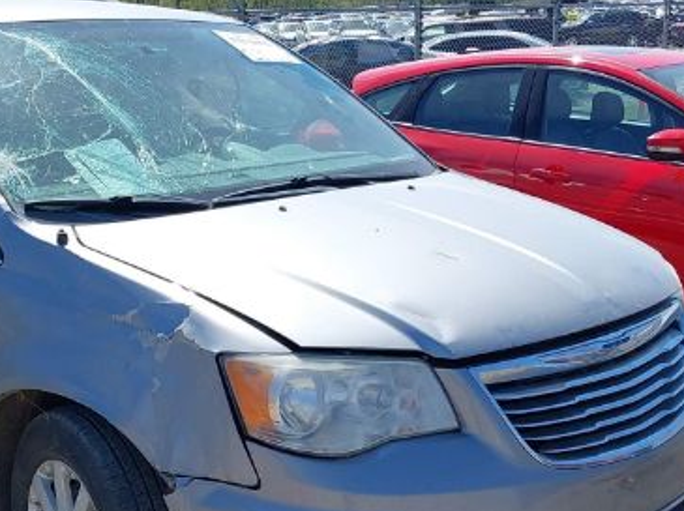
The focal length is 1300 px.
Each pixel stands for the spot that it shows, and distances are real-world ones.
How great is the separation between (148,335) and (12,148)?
0.96 meters

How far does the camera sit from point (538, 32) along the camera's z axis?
31214mm

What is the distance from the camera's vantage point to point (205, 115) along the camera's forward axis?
4259 mm

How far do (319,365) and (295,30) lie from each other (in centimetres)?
3665

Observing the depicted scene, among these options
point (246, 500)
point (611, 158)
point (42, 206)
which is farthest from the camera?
point (611, 158)

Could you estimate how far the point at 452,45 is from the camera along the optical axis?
85.7 feet

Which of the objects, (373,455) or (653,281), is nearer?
(373,455)

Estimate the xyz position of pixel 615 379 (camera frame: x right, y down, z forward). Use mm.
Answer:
(693, 320, 3428)

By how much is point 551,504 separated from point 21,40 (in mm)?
2295

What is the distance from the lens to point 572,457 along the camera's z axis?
322cm

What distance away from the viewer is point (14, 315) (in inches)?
134

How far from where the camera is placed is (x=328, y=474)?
2943 mm

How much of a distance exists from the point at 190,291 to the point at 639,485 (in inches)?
49.0

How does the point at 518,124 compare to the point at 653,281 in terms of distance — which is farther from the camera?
the point at 518,124

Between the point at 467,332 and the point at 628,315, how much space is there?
1.88 ft

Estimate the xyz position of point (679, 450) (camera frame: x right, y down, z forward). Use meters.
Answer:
(0.88, 0.52, 3.54)

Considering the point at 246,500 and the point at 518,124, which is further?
the point at 518,124

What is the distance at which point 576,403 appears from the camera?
10.8ft

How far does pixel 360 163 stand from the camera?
439 cm

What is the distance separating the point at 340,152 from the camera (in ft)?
14.6

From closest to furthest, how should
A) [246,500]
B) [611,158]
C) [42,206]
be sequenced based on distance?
[246,500] < [42,206] < [611,158]

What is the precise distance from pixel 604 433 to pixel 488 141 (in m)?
4.62

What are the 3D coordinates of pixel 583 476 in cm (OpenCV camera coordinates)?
(58, 53, 320)
